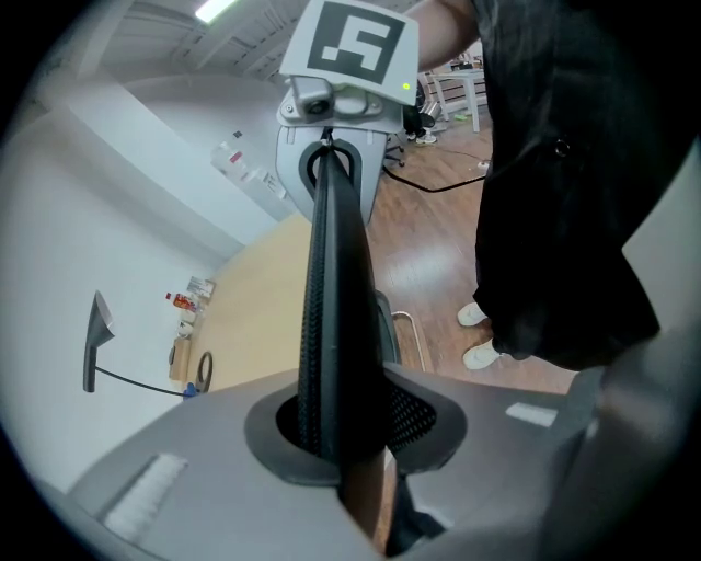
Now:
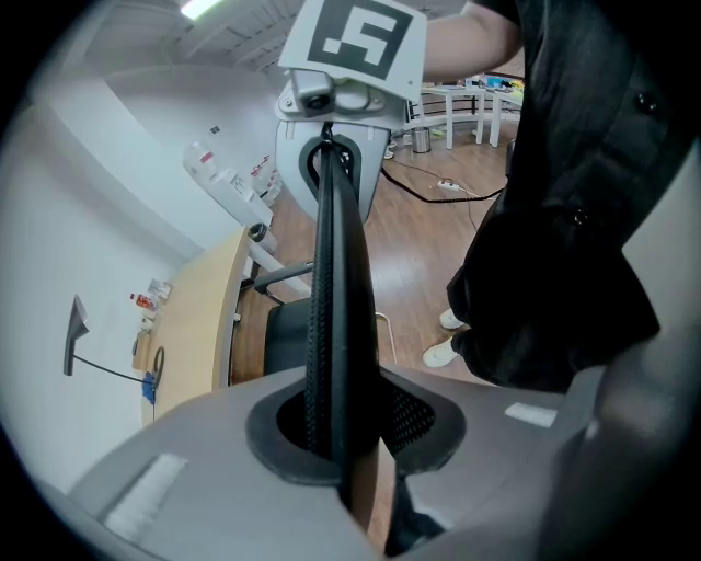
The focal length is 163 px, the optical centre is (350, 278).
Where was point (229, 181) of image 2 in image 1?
[262, 179]
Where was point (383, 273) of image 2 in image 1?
[443, 256]
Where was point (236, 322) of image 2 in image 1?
hidden
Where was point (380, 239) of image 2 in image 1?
[432, 223]
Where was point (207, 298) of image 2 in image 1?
[278, 282]
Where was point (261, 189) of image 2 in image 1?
hidden
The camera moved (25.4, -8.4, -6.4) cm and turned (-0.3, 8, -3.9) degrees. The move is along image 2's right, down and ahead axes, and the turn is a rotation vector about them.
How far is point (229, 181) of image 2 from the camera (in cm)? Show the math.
Match in image 1: (262, 179)
Lens distortion: too large to triangulate
Estimated depth: about 139.9 cm
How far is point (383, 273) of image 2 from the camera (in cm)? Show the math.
Match in image 1: (443, 256)
Lens distortion: too large to triangulate
Estimated depth: about 118.2 cm
